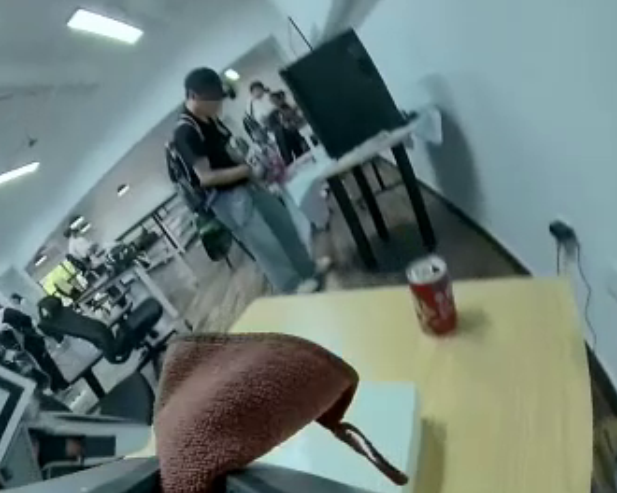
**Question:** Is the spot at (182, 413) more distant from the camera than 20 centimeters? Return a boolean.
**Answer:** false

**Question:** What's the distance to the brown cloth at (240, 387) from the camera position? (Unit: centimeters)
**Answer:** 8.8 centimeters

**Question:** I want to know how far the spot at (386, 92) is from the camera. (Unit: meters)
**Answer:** 1.362 meters

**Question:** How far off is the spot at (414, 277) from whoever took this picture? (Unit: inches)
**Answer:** 14.8 inches

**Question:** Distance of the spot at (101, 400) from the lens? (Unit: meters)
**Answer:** 0.999 meters

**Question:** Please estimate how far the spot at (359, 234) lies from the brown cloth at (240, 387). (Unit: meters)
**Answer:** 1.840 meters

